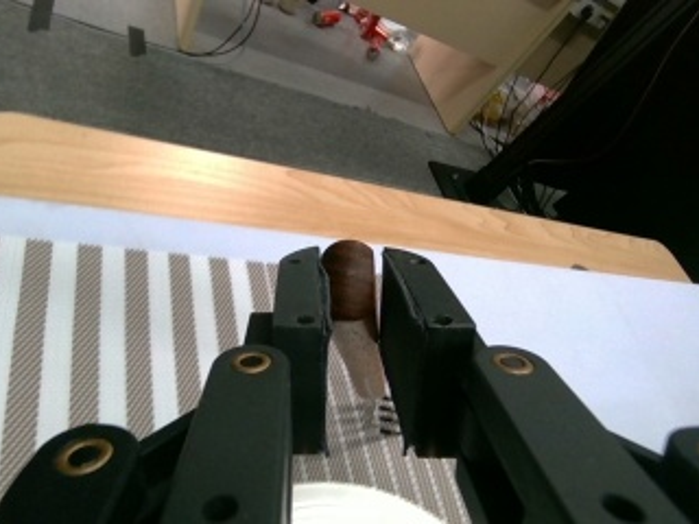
Q: What's the camera's distance to the spot at pixel [112, 182]? Use a full sentence.
A: The camera sees the spot at pixel [112, 182] at a depth of 28 cm.
Q: How far off is the spot at pixel [545, 64] from whoever took this picture? Use a full sentence.
A: Looking through the camera, the spot at pixel [545, 64] is about 195 cm away.
Q: Of the spot at pixel [57, 236] and the spot at pixel [579, 324], which sits deeper in the scene? Use a full sentence.
A: As for the spot at pixel [57, 236] and the spot at pixel [579, 324], the farther away is the spot at pixel [579, 324].
